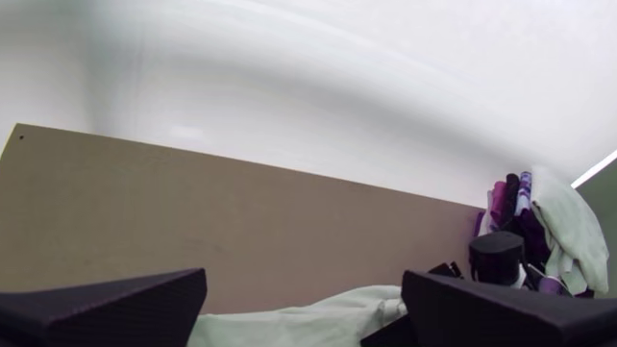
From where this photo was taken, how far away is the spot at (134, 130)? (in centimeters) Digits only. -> 51.5
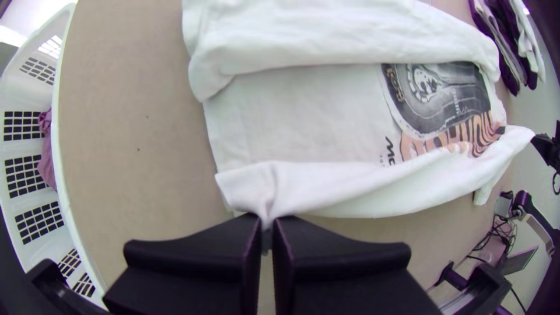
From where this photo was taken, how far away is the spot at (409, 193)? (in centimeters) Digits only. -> 12.6
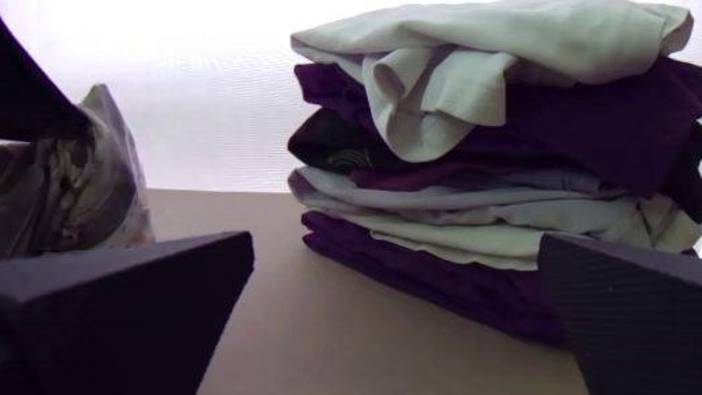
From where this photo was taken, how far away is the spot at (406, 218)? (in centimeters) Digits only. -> 35.1
